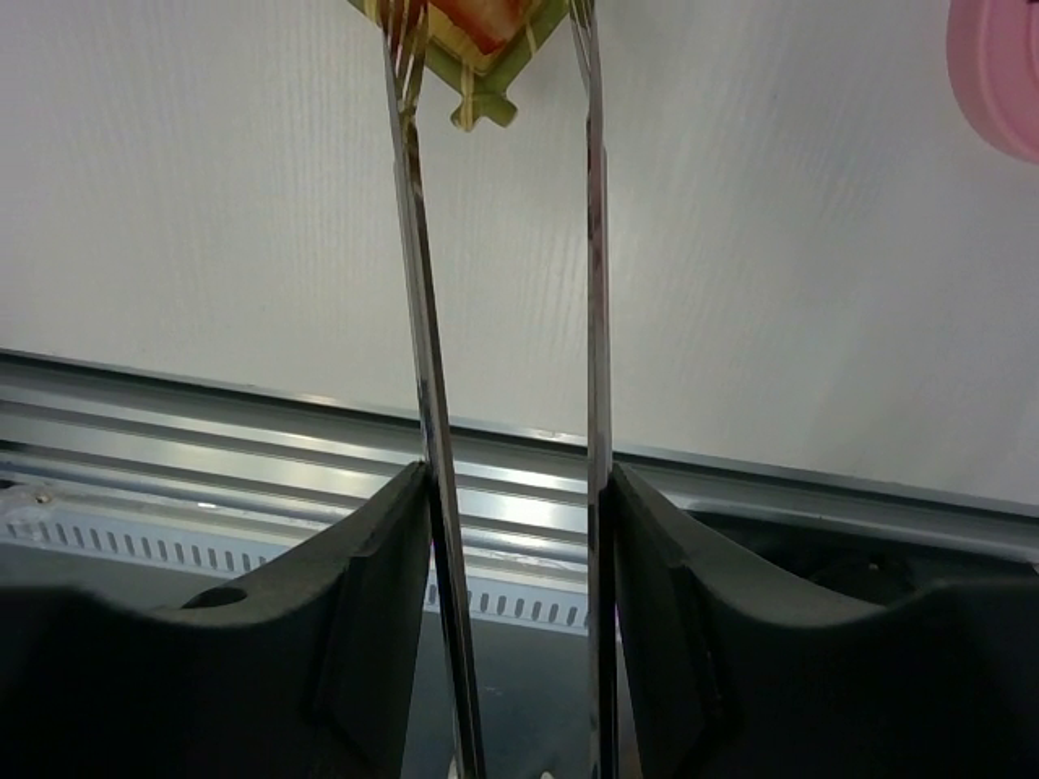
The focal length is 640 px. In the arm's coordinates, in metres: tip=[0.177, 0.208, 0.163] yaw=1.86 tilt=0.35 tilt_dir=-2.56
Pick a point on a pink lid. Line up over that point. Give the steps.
Pink lid: pixel (999, 73)
Going straight down, the gripper lands at: (558, 263)
Gap right in the image ≈ 0.151 m
Gap up in the image ≈ 0.077 m
Image right, in the arm's axes = (cos(yaw), sin(yaw)) = (cos(1.86), sin(1.86)) = (-0.285, 0.958)
Image up, in the arm's axes = (-sin(yaw), cos(yaw)) = (-0.958, -0.285)
Move = gap right × image right + gap up × image up = 0.151 × (-0.285, 0.958) + 0.077 × (-0.958, -0.285) = (-0.117, 0.123) m
Target = tip + move = (0.177, 0.208) + (-0.117, 0.123) = (0.060, 0.331) m
Distance to move = √((-0.117)² + 0.123²) = 0.170 m
Lined up already (within 0.02 m)? 0.170 ≥ 0.02, so no
